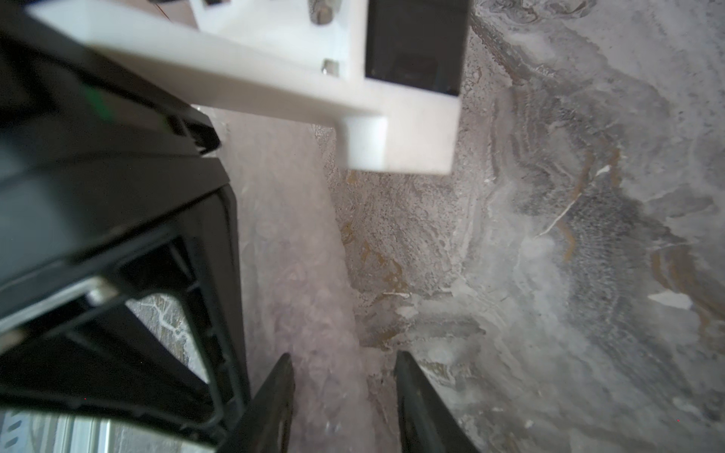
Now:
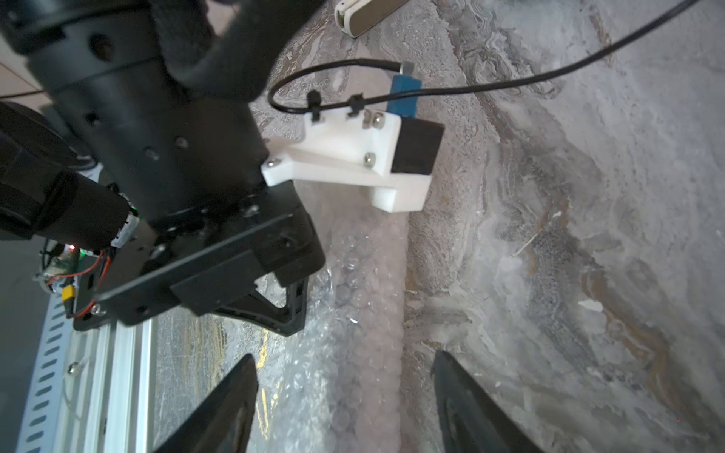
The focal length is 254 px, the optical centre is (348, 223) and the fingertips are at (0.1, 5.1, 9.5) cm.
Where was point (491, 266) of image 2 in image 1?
[508, 252]
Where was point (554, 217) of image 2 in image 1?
[599, 175]
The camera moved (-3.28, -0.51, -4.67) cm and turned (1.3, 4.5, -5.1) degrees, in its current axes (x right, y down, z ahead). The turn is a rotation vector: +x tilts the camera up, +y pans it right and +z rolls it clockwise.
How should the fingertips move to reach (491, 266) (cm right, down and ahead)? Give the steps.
In image 1: (508, 252)
Lens distortion: small
With the camera's turn undone = (508, 252) rotated by (-1.3, -4.5, 5.1) degrees = (479, 269)
Disparity in x = 479 - 491 = -12 px
Pixels from centre = 479 - 348 = 131 px
Depth = (focal length · move right - pixels from centre · move ahead) / disparity = (254 · (-3.28) - 131 · (-4.67)) / (-12) = (-833.12 - (-611.77)) / (-12) = -221.35 / (-12) = 18.4 cm
Right of the camera ≈ 10.4 cm
Down from the camera ≈ 2.9 cm
Offset = (right, down, depth) - fingertips = (10.4, 2.9, 18.4) - (0.1, 5.1, 9.5) = (10.3, -2.2, 8.9) cm
Between the fingers? no
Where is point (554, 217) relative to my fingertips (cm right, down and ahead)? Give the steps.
In image 1: (599, 175)
Lens distortion: small, but non-square pixels can throw off triangulation
Estimated depth ≈ 19.0 cm
Right of the camera = (x - centre x) · depth / focal length = (554 - 348) · 19.0 / 254 = 15.4 cm
Down from the camera = (y - centre y) · depth / focal length = (217 - 223) · 19.0 / 254 = -0.4 cm
Offset = (right, down, depth) - fingertips = (15.4, -0.4, 19.0) - (0.1, 5.1, 9.5) = (15.3, -5.5, 9.5) cm
Between the fingers? no
